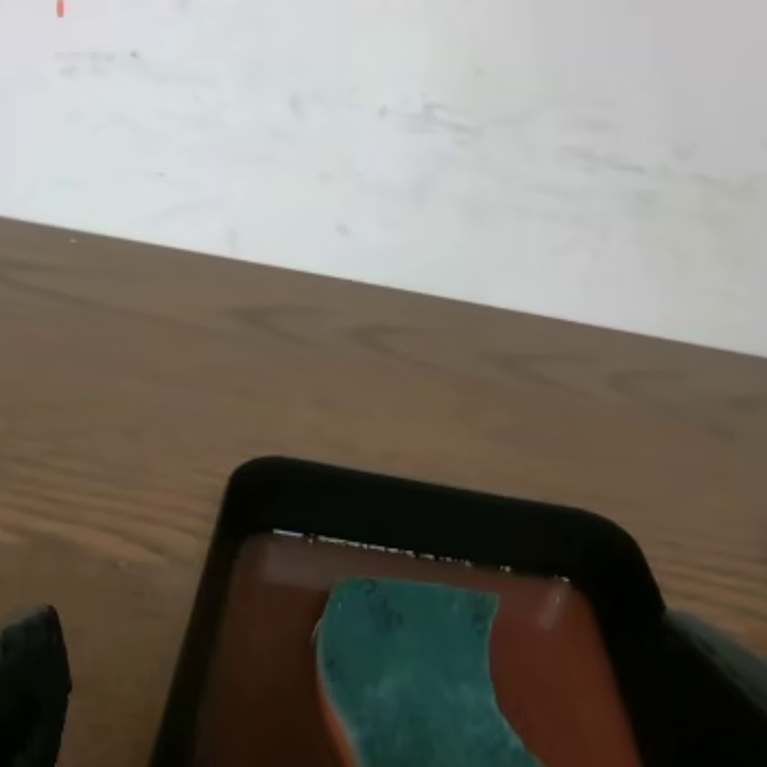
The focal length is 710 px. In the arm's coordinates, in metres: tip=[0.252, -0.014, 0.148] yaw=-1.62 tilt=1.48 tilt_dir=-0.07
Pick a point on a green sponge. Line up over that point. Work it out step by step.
Green sponge: at (427, 733)
Going straight down, the gripper lands: below the image
Offset right in the image: about 0.052 m
Offset up in the image: about 0.079 m
Image right, in the arm's axes = (cos(yaw), sin(yaw)) = (cos(-1.62), sin(-1.62)) = (-0.049, -0.999)
Image up, in the arm's axes = (-sin(yaw), cos(yaw)) = (0.999, -0.049)
Move = offset right * image right + offset up * image up = 0.052 * (-0.049, -0.999) + 0.079 * (0.999, -0.049) = (0.076, -0.056) m
Goal = tip + move = (0.252, -0.014) + (0.076, -0.056) = (0.328, -0.070) m
Distance to move = sqrt(0.076^2 + (-0.056)^2) = 0.094 m
Lined up already (within 0.02 m)? 0.094 >= 0.02, so no
